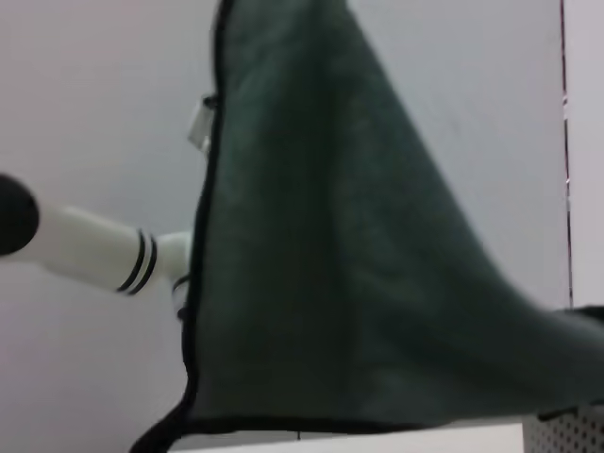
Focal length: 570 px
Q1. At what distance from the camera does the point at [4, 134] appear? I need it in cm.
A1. The point at [4, 134] sits about 75.4 centimeters away.

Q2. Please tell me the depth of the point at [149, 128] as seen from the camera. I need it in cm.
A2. It's 77.9 centimeters away.

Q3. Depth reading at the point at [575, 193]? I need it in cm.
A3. 81.7 centimeters or so.

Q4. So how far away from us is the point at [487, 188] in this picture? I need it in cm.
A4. 84.0 centimeters from the camera.

